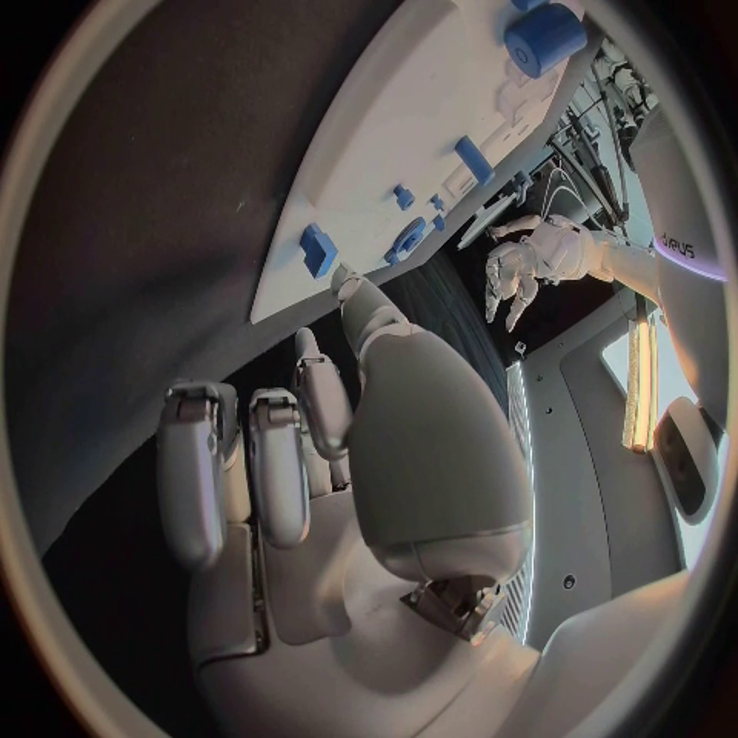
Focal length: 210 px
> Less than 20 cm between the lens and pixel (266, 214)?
yes
